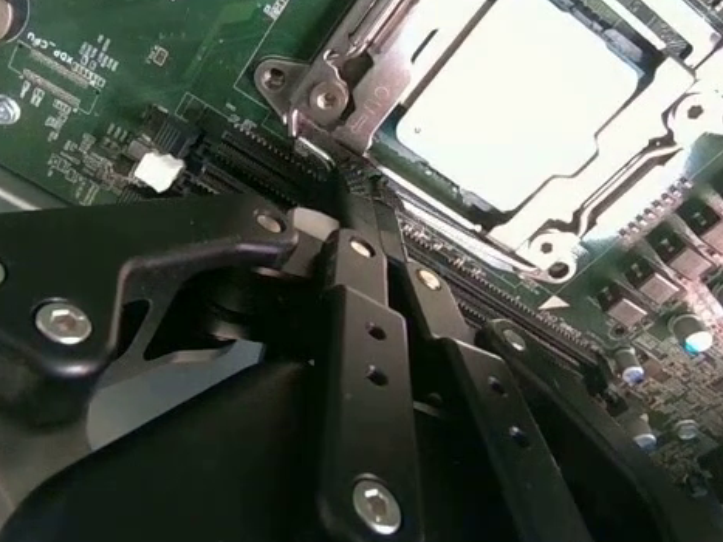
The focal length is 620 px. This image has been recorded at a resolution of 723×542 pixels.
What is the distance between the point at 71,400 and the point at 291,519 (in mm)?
28

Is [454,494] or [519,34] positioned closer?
[454,494]

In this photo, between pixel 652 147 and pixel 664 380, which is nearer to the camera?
pixel 652 147

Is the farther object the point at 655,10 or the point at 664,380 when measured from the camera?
the point at 664,380

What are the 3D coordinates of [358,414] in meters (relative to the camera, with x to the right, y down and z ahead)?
(0.000, 0.017, 0.075)

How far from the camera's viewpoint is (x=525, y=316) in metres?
0.18

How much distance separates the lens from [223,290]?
0.11 meters

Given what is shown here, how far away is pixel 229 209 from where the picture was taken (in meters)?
0.11

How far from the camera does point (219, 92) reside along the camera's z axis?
14.4 centimetres

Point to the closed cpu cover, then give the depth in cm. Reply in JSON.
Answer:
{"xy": [669, 127], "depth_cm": 14.5}

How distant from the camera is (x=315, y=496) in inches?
2.45

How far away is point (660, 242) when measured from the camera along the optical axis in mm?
171

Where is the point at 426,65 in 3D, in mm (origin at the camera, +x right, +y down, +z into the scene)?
(14, -45, 134)

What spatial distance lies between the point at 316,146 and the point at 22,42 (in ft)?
0.24

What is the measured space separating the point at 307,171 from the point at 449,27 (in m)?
0.05

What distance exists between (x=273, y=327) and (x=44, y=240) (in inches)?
1.80

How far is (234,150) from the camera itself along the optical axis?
148 millimetres

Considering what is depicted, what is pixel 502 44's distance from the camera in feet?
0.43
